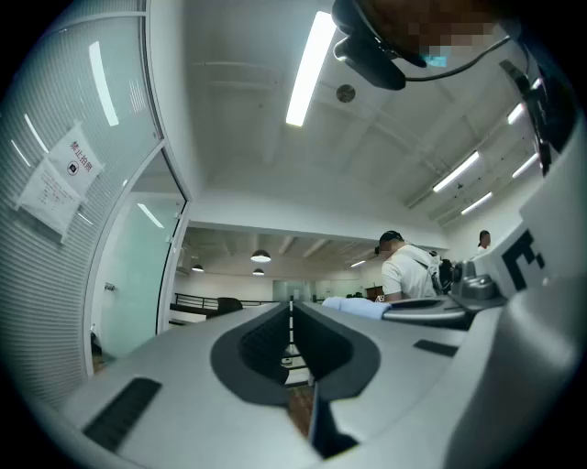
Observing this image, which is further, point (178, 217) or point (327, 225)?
point (327, 225)

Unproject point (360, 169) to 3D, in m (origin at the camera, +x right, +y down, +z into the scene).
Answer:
(1.589, -1.522, 2.829)

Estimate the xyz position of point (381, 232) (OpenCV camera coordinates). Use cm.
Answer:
(190.6, -7.2, 266.6)

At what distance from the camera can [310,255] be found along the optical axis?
7734 millimetres

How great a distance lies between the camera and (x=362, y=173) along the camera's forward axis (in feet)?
9.59

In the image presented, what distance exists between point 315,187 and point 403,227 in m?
2.56

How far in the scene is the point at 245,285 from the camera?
270.47 inches

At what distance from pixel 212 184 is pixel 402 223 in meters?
4.41

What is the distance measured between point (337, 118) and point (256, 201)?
2.00 metres

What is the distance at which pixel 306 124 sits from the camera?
2.00 metres

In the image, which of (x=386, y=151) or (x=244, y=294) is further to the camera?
(x=244, y=294)

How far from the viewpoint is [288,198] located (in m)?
2.38

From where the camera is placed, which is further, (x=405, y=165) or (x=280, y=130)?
(x=405, y=165)

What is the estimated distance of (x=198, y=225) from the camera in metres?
1.88

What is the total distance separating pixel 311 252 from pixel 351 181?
4.77 meters

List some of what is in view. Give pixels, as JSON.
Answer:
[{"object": "clothing", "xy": [355, 307]}]

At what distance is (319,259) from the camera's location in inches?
328.17

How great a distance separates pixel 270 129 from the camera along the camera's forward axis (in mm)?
2008
